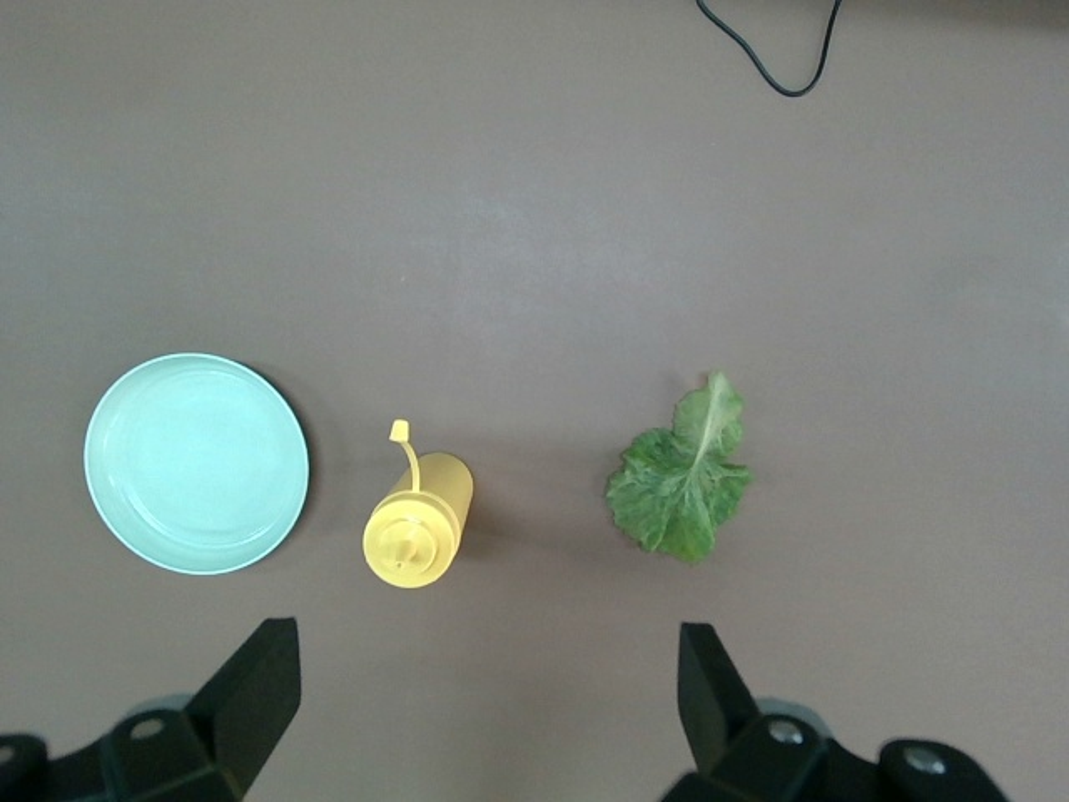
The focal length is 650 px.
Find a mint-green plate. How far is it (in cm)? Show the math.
Location: (194, 443)
Edge pixels: (86, 464), (308, 464)
Size in the image = 308 - 86 = 222 px
True size ~ 19.6 cm
Distance = focal length * true size / size in the image = 650 * 19.6 / 222 = 57.4 cm
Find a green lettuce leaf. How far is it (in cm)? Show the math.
Location: (673, 492)
Edge pixels: (640, 545), (734, 391)
Size in the image = sqrt((734 - 640)**2 + (545 - 391)**2) = 180 px
True size ~ 16.2 cm
Distance = focal length * true size / size in the image = 650 * 16.2 / 180 = 58.5 cm
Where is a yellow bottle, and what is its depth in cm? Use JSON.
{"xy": [413, 530], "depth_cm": 41.9}
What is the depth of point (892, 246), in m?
0.567
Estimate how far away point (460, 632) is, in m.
0.605
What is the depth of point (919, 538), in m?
0.594
